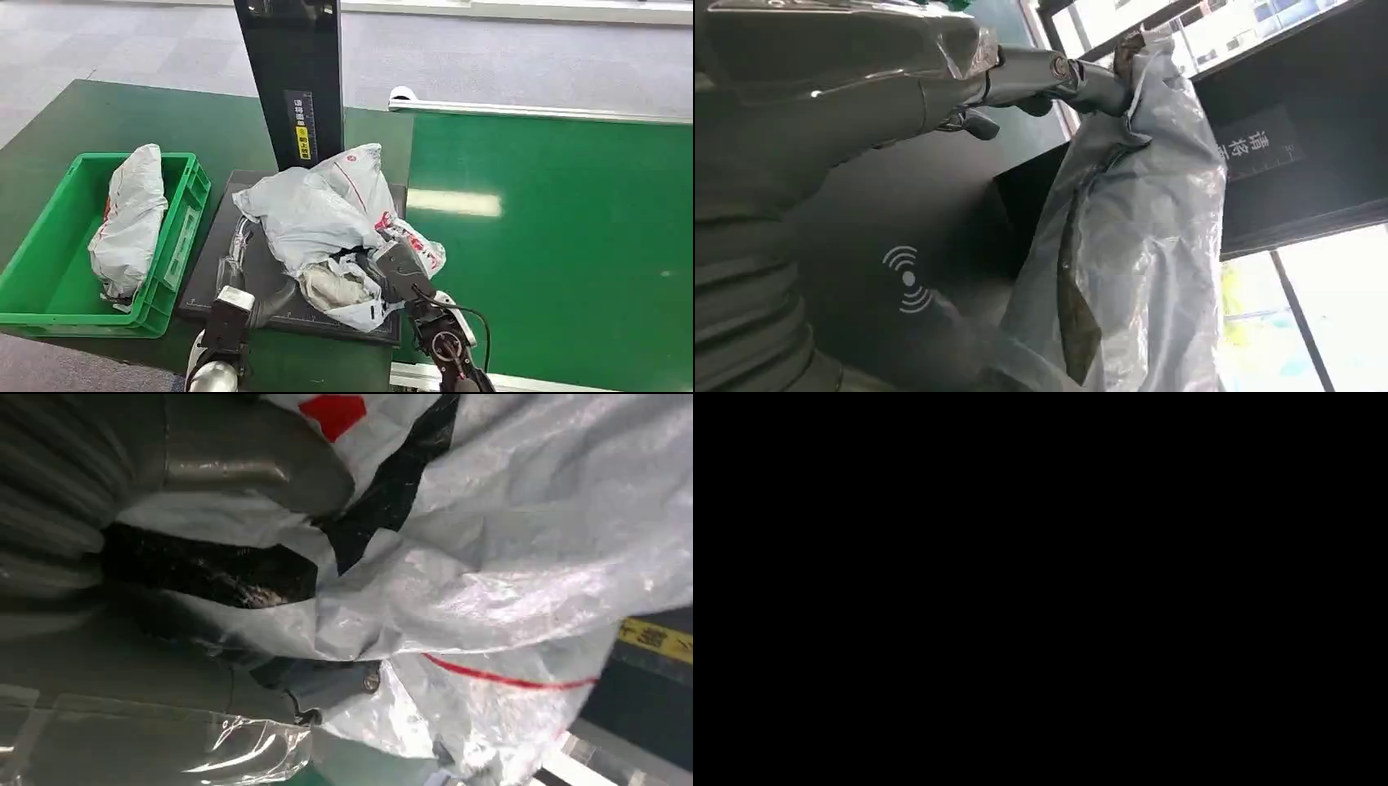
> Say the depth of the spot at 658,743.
Roughly 204mm
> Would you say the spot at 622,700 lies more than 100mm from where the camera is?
Yep
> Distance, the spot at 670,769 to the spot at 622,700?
Roughly 41mm
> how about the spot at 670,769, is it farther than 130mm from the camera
Yep
